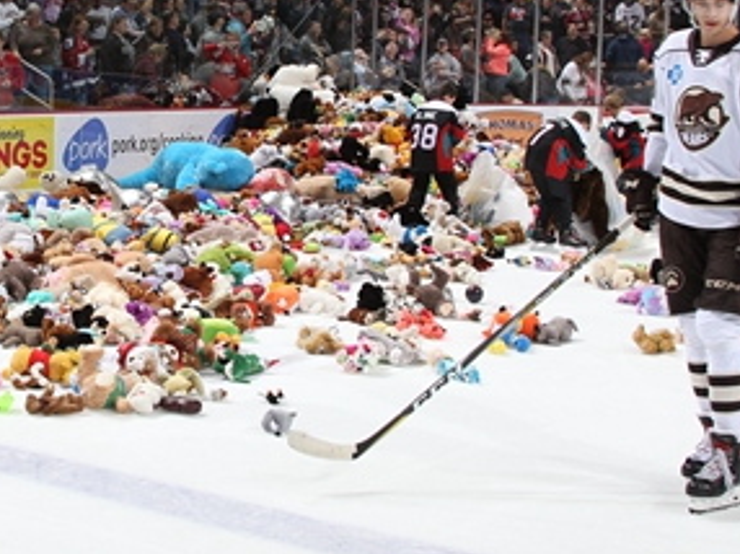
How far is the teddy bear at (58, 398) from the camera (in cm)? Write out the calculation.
Edges: (24, 403), (84, 400)
True size ~ 25.0 cm
Apparent size = sqrt((84 - 24)**2 + (403 - 400)**2) = 60 px
Focal length ~ 1410 px
Depth = focal length * true size / apparent size = 1410 * 25.0 / 60 = 587.5 cm
